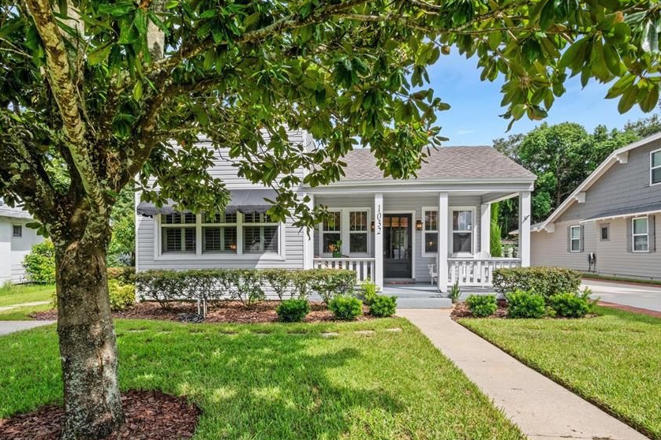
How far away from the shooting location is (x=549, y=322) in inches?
265

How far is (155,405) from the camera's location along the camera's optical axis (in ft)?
10.3

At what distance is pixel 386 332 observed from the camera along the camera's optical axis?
5946 millimetres

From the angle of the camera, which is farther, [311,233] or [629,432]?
[311,233]

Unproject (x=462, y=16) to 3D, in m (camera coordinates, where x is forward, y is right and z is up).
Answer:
(1.85, 0.68, 1.04)

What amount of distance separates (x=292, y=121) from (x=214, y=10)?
6.98ft

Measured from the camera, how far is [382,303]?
7171 millimetres

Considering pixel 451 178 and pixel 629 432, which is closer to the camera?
pixel 629 432

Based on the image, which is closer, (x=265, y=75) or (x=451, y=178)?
(x=265, y=75)

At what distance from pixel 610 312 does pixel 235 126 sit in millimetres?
8754

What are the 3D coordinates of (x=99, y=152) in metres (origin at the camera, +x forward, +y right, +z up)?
(2.48, -1.64, 0.47)

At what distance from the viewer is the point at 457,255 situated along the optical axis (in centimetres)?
1061

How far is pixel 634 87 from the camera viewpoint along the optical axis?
5.02 ft

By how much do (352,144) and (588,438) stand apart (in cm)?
317

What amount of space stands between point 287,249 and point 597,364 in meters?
6.74

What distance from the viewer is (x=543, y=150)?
30.0 meters

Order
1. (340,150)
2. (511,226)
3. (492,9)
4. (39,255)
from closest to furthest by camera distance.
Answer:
(492,9), (340,150), (39,255), (511,226)

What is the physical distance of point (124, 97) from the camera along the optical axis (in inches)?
102

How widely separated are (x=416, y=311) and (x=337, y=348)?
347cm

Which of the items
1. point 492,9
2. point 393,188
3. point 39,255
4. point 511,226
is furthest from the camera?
point 511,226

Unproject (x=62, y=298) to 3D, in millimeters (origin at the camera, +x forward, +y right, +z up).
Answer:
(2441, -1910, -564)

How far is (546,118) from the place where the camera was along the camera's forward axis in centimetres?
216

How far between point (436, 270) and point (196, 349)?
7387mm
